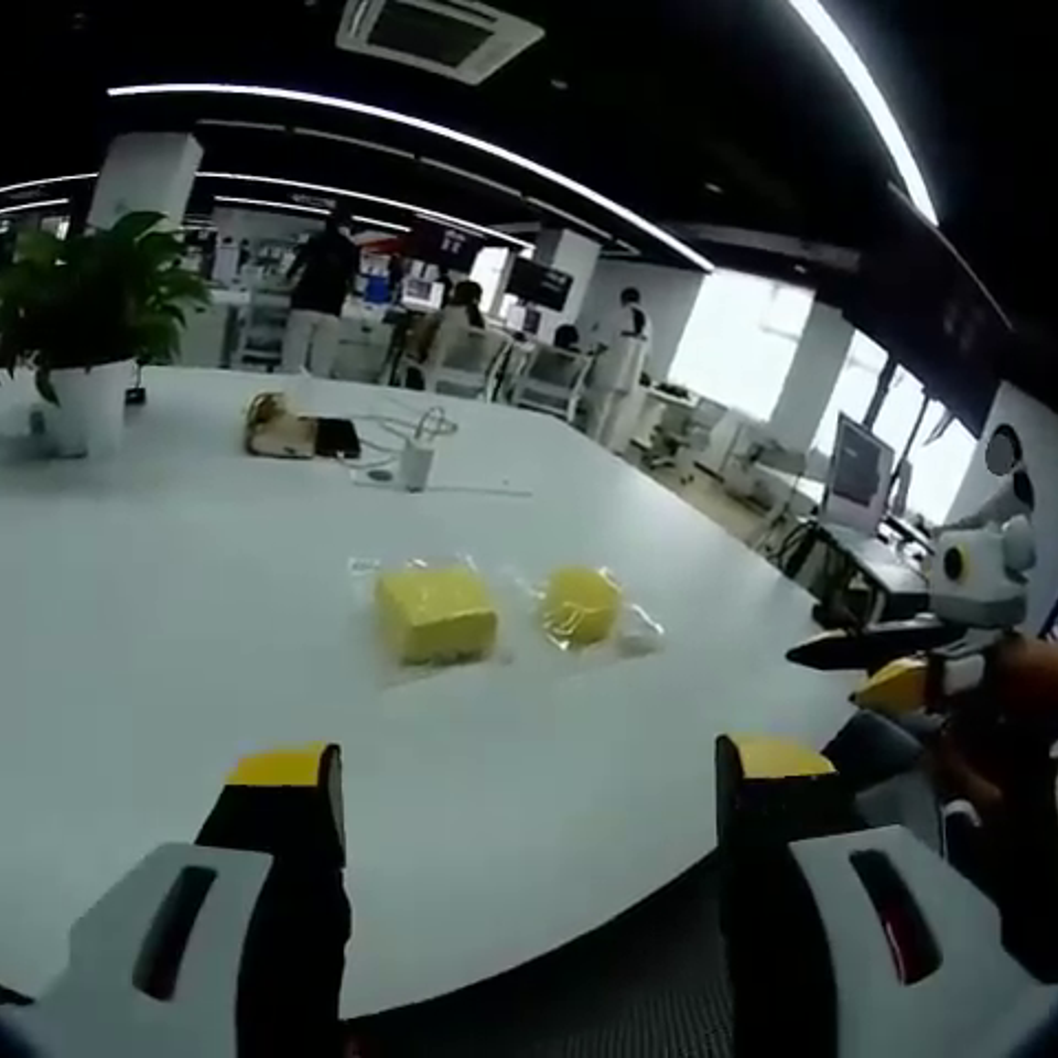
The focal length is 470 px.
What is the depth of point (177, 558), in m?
0.349
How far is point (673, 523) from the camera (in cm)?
87.7
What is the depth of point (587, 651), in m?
0.445
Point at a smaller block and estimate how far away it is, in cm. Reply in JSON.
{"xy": [580, 602], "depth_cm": 45.4}
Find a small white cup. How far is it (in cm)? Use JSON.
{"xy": [415, 466], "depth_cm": 63.4}
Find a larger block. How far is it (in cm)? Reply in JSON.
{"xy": [435, 611], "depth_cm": 36.2}
